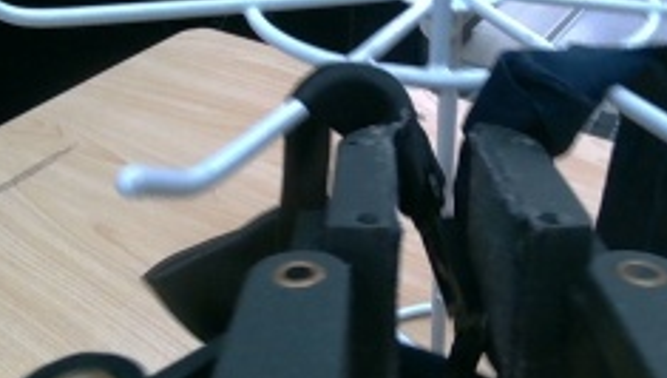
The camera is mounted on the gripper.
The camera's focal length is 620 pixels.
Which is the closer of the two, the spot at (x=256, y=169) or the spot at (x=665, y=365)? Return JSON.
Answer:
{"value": "spot at (x=665, y=365)"}
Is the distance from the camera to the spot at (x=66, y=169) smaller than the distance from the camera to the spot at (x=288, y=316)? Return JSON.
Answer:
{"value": false}
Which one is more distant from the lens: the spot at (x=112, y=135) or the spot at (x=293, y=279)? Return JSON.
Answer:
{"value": "spot at (x=112, y=135)"}
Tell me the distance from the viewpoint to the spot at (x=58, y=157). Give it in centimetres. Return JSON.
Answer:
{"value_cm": 45.8}
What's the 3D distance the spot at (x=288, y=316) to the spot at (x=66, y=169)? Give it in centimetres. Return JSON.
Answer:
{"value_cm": 42.3}
